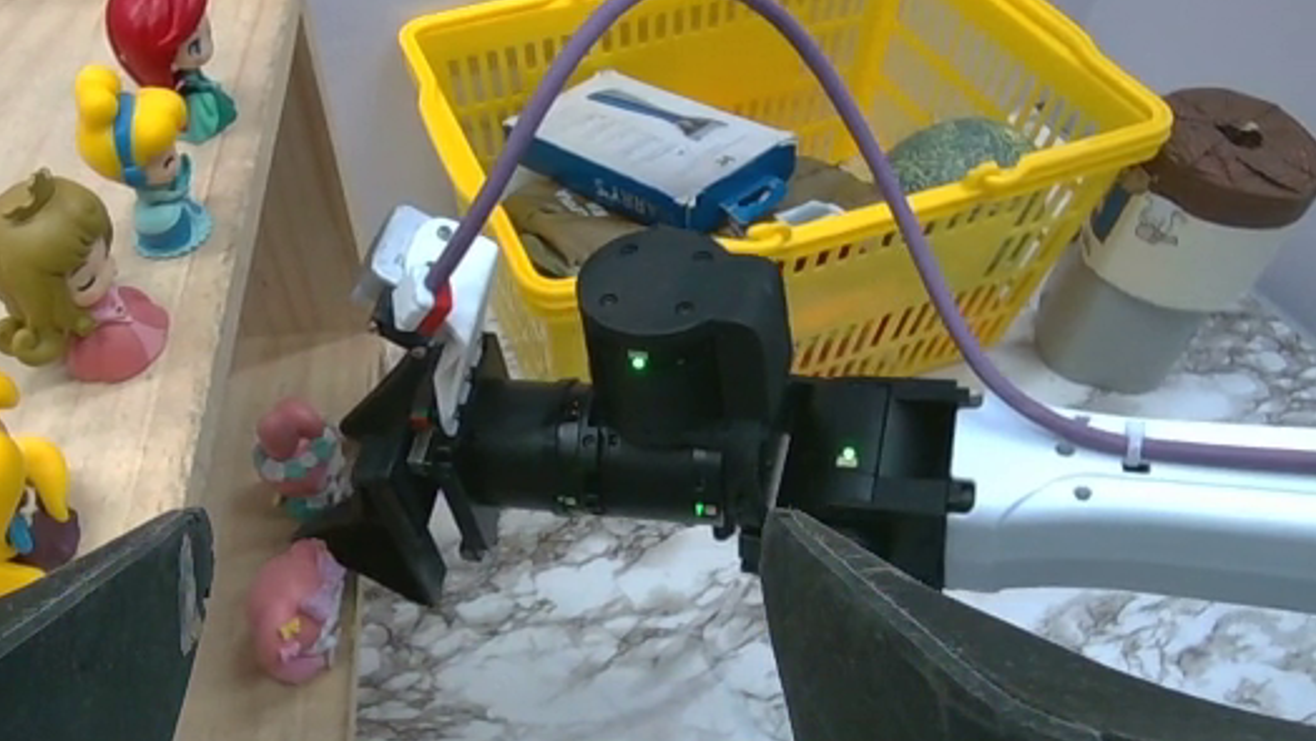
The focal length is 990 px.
Tip to tip, the pink toy near [297, 596] measures about 2.4in.
The pink toy near [297, 596] lies at a distance from the red-haired toy near [156, 13] of about 8.9in.
Side to side, the width of the pink toy near [297, 596] is about 1.4in.
The depth at the pink toy near [297, 596] is 16.1in.
The red-haired toy near [156, 13] is at a depth of 12.3in.
